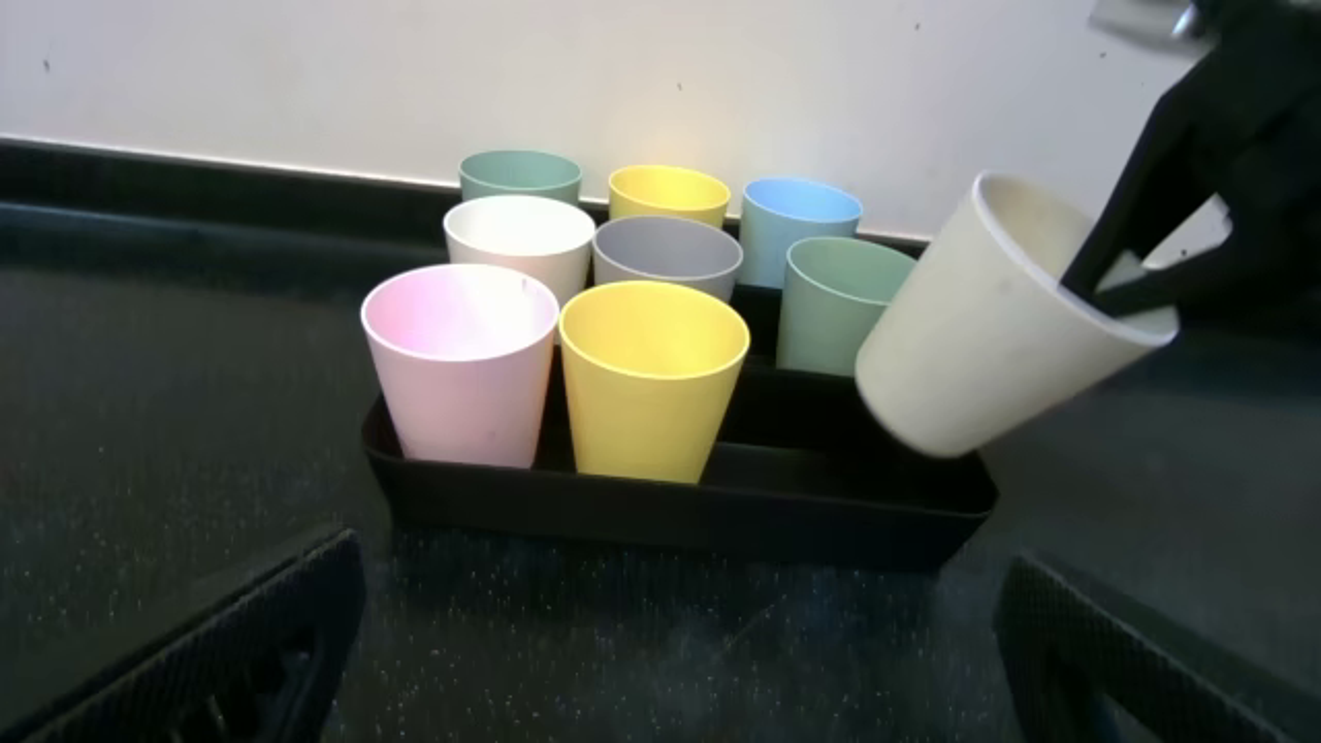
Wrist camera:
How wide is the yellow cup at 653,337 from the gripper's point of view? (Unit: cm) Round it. 6
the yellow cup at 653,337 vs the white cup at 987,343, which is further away yellow cup
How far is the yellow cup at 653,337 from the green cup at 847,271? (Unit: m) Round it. 0.13
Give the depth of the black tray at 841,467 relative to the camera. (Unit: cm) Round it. 34
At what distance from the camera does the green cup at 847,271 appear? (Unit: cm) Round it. 36
